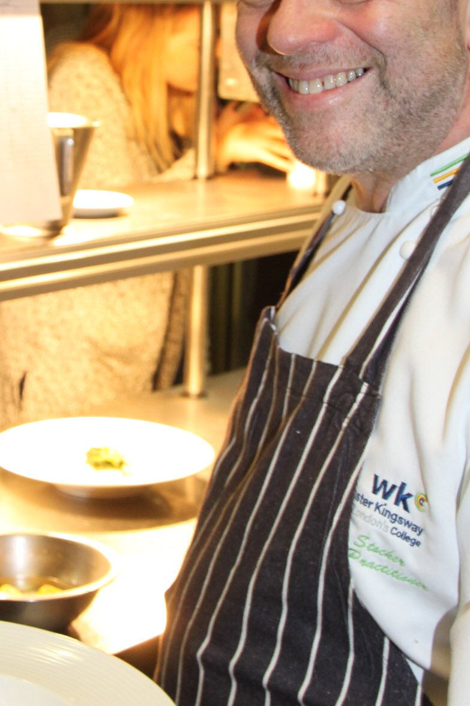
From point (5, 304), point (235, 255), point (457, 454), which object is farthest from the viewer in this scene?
point (5, 304)

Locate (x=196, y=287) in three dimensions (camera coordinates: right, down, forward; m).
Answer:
(-0.06, -0.11, 2.32)

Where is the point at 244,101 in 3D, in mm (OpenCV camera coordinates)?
(16, -421, 2407)

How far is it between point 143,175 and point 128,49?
22 centimetres

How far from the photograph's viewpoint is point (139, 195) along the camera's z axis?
6.98 feet

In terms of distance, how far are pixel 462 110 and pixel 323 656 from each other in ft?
1.44

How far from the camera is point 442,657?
3.54 feet

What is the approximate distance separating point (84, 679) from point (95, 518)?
69 centimetres

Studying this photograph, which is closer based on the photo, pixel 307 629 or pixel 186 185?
pixel 307 629

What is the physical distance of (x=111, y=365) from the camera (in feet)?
8.06

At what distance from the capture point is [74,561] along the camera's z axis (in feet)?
5.35

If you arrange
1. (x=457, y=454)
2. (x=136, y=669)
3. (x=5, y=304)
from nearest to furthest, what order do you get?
(x=457, y=454), (x=136, y=669), (x=5, y=304)

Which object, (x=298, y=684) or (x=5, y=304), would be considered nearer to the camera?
(x=298, y=684)

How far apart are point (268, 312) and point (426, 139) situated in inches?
9.8

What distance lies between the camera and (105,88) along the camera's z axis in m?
2.45

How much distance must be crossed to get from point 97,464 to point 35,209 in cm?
42

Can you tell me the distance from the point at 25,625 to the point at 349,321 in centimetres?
39

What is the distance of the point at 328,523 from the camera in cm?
111

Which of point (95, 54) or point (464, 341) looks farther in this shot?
point (95, 54)

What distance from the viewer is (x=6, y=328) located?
2.41 m

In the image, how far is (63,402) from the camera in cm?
241

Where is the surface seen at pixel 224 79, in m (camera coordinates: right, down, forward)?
(-0.02, -0.44, 2.34)

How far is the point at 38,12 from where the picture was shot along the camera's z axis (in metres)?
1.62
